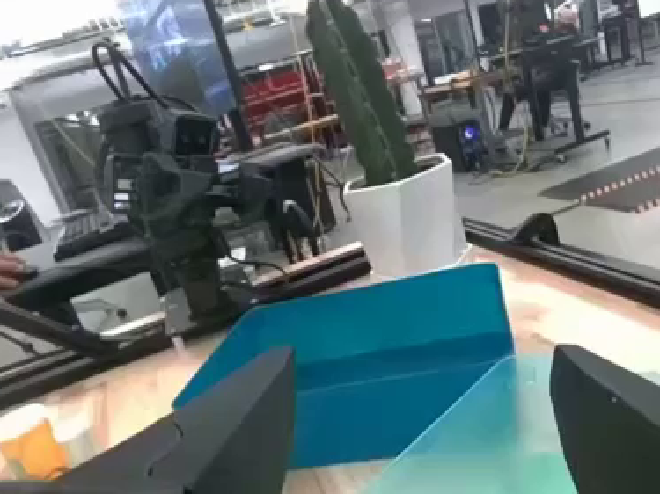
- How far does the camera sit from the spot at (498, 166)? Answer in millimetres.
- 4550 millimetres or so.
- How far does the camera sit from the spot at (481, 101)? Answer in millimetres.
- 4610 millimetres or so.
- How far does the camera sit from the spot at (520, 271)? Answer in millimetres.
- 647 millimetres or so.
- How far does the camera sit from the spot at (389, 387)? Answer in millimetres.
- 373 millimetres or so.
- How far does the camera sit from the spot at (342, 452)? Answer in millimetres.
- 403 millimetres or so.
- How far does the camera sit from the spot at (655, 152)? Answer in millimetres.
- 3850 millimetres or so.
